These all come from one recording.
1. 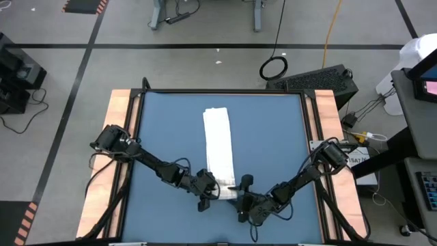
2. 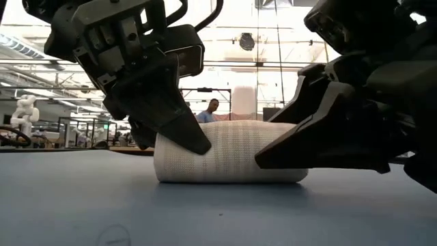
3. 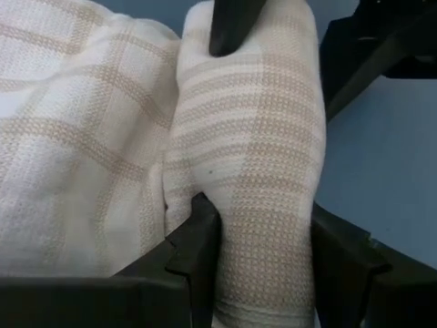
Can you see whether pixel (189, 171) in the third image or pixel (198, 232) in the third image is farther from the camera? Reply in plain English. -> Comparing pixel (198, 232) in the third image and pixel (189, 171) in the third image, the more distant object is pixel (189, 171) in the third image.
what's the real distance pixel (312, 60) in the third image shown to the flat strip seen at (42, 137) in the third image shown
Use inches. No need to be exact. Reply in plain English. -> The straight-line distance between pixel (312, 60) in the third image shown and the flat strip seen at (42, 137) in the third image shown is 4 inches.
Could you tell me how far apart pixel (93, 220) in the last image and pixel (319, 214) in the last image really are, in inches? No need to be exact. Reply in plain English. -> Going straight from pixel (93, 220) in the last image to pixel (319, 214) in the last image covers 3 inches.
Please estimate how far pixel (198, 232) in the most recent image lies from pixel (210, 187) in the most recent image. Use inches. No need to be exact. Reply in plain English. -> The estimated distance from pixel (210, 187) in the most recent image to pixel (198, 232) in the most recent image is 1 inch.
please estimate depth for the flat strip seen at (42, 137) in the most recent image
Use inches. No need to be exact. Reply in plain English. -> The depth of the flat strip seen at (42, 137) in the most recent image is 4 inches.
